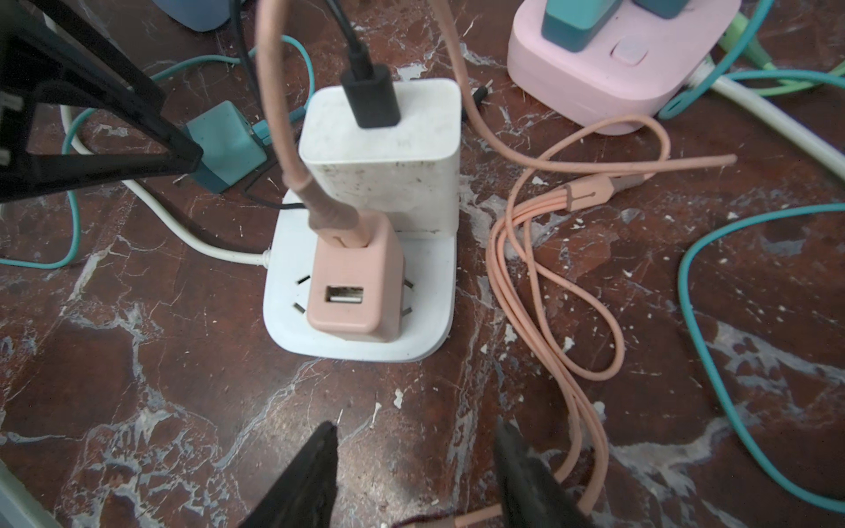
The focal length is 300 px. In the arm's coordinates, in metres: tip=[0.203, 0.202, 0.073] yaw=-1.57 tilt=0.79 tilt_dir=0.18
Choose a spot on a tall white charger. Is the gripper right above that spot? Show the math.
Tall white charger: pixel (391, 169)
Where the gripper would land: (431, 409)
Error right in the image ≈ -0.002 m
Error up in the image ≈ 0.078 m
Image right, in the arm's axes = (cos(yaw), sin(yaw)) = (cos(-1.57), sin(-1.57)) = (0.001, -1.000)
Image up, in the arm's axes = (-sin(yaw), cos(yaw)) = (1.000, 0.001)
Move = error right * image right + error up * image up = -0.002 * (0.001, -1.000) + 0.078 * (1.000, 0.001) = (0.078, 0.002) m
Target = tip + move = (0.203, 0.202) + (0.078, 0.002) = (0.281, 0.204) m
Distance to move = sqrt(0.078^2 + 0.002^2) = 0.078 m
Lined up (within 0.02 m)? 0.078 >= 0.02, so no
